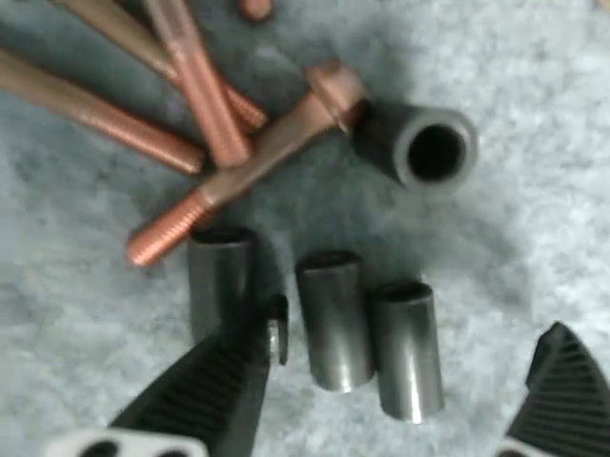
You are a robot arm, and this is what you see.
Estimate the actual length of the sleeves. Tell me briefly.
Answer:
In real life, the sleeves is about 1.5 inches long.
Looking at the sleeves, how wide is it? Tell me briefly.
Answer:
From the image, the width of the sleeves is estimated at 0.7 inches.
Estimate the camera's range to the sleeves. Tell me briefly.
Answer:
The range from the camera to the sleeves is 4.4 inches.
